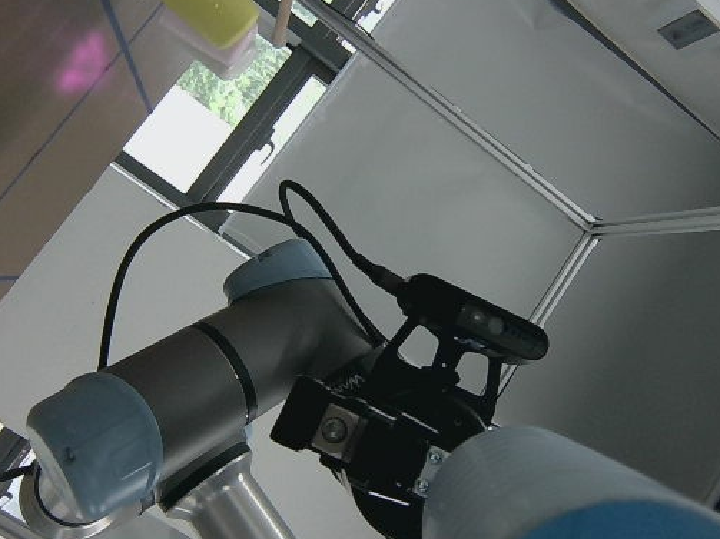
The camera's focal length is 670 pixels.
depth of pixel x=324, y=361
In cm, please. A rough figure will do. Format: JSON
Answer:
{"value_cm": 50}
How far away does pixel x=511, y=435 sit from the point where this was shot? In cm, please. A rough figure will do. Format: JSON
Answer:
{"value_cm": 19}
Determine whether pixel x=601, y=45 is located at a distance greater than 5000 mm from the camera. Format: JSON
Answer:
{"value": false}
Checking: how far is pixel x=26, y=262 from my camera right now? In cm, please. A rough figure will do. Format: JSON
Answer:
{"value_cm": 121}
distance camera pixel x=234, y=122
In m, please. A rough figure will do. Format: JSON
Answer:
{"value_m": 2.75}
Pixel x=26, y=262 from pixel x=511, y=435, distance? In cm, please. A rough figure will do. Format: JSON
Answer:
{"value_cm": 121}
